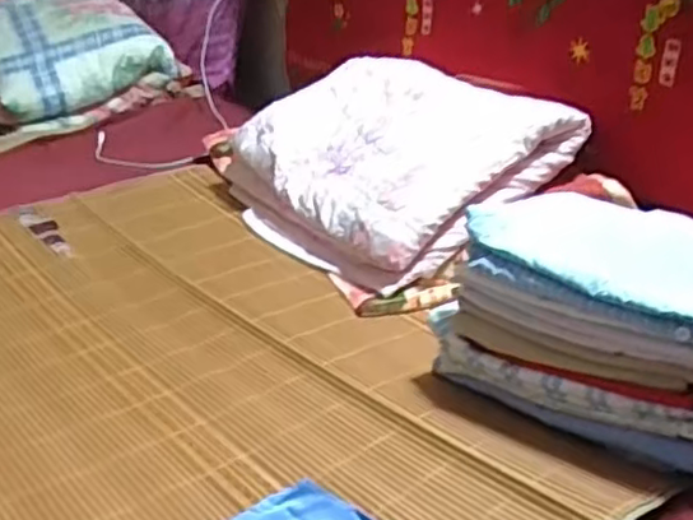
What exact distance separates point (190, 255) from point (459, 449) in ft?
1.781

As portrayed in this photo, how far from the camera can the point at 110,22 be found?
5.248ft

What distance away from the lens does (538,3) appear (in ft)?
3.813

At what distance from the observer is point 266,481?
69.1cm

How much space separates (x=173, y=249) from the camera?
113.5 cm

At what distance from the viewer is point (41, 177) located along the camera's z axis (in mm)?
1360

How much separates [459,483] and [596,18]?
71.5cm

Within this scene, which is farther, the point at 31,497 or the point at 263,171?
the point at 263,171

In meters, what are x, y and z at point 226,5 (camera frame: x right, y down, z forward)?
(-0.256, -0.542, 1.728)

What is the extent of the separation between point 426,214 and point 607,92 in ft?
1.118

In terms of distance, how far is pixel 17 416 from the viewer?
30.46 inches

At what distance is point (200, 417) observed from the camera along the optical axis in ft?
2.560

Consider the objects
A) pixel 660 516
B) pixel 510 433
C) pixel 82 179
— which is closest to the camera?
pixel 660 516

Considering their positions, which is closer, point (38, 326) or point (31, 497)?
point (31, 497)

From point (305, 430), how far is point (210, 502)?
0.120 metres

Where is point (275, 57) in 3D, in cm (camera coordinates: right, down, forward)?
(-15.6, -44.6, 178.5)

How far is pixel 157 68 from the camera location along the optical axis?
164.1cm

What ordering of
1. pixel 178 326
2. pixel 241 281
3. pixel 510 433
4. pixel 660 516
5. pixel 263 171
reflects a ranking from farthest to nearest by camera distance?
pixel 263 171 → pixel 241 281 → pixel 178 326 → pixel 510 433 → pixel 660 516

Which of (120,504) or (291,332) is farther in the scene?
(291,332)

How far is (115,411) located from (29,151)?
82.1 cm

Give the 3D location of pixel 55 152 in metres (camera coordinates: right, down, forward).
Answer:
(-0.522, -0.193, 1.463)

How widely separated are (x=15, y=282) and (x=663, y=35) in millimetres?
885

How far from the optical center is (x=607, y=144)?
1.144 metres
